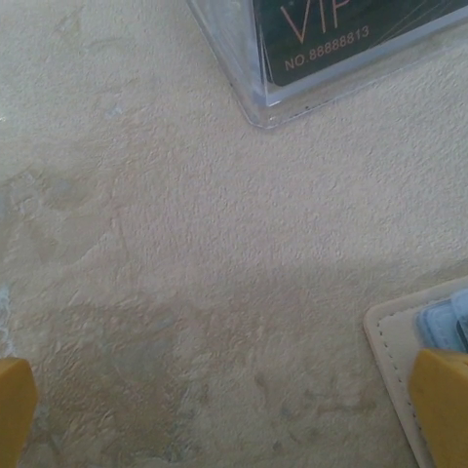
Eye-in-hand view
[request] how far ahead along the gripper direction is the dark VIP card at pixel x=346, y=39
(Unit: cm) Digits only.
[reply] 4.4
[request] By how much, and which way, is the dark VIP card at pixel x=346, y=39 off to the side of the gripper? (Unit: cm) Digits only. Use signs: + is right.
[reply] 3.4
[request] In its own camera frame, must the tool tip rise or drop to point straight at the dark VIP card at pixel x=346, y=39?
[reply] up
